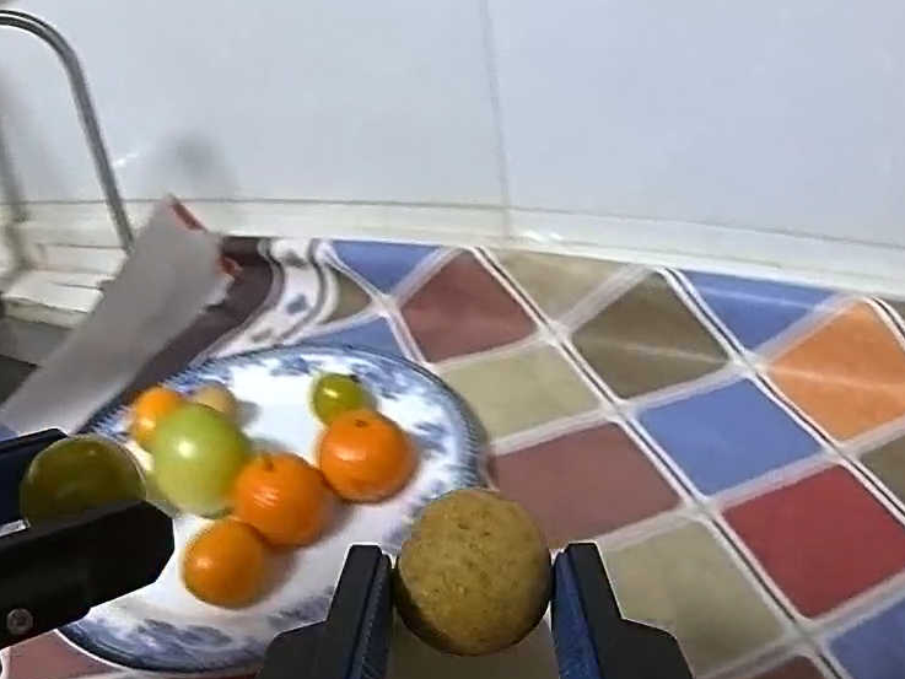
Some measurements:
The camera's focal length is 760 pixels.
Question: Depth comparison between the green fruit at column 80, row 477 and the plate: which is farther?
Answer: the plate

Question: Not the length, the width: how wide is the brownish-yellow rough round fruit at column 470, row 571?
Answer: 24mm

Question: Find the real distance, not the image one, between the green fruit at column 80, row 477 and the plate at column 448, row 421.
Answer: 221mm

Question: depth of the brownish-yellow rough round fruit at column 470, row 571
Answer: 111mm

